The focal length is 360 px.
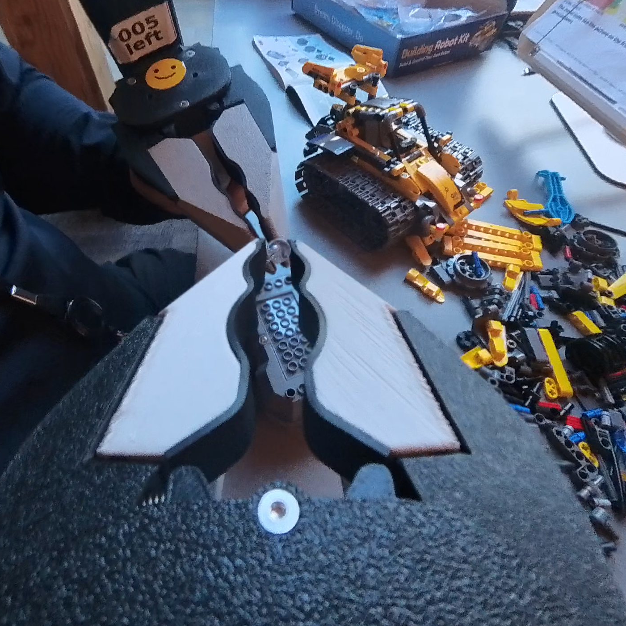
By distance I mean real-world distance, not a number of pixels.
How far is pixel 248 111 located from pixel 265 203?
0.215ft

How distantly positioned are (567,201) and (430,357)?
0.420 meters

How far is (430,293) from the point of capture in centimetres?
32.3

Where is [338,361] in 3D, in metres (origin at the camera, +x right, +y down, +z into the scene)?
(0.005, 0.010, 0.084)

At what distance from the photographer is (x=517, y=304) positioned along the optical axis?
1.063 feet

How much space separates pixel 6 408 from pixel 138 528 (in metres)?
0.206

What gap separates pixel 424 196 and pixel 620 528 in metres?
0.264

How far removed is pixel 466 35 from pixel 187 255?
56.8 cm

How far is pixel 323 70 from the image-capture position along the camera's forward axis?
31.5 centimetres

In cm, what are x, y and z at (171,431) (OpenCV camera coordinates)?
(-2.7, 2.1, 6.7)

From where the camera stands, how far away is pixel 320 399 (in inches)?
2.98

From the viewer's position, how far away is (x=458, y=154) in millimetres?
368

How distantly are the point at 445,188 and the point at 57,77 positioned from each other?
1111mm

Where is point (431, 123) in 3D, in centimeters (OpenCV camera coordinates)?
(16.0, -26.5, 48.9)

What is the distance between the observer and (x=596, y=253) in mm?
361

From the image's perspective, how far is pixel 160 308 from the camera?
1.287 ft

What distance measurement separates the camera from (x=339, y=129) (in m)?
0.347

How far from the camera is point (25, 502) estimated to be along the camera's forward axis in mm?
55
